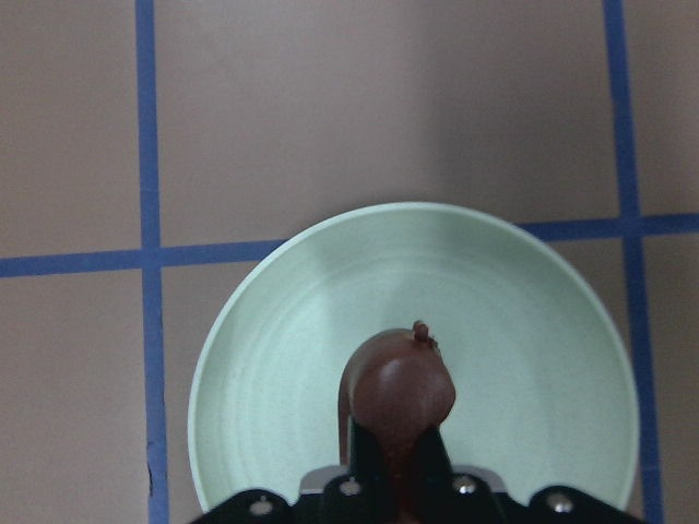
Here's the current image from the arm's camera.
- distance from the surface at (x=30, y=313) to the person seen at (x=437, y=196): No person in view
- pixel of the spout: Not found
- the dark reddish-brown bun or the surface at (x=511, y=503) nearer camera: The surface at (x=511, y=503)
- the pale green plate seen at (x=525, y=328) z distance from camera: 244 millimeters
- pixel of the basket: Not in view
